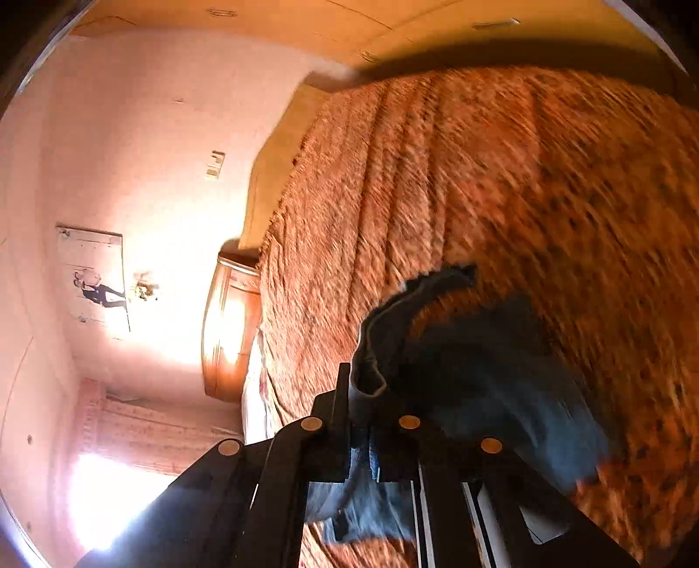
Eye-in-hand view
Of the two, the spot at pixel (226, 262) and the spot at pixel (244, 142), which is closest to the camera? Answer in JSON. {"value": "spot at pixel (244, 142)"}
Of the two, the spot at pixel (460, 262) and the spot at pixel (311, 356), which is closest to the camera? Answer in JSON. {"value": "spot at pixel (460, 262)"}
Of the two, the spot at pixel (576, 223) and the spot at pixel (368, 289), which is closest to the camera? Answer in JSON. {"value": "spot at pixel (576, 223)"}
What's the range from the camera to the spot at pixel (226, 199) in cm? Answer in JSON. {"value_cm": 143.0}
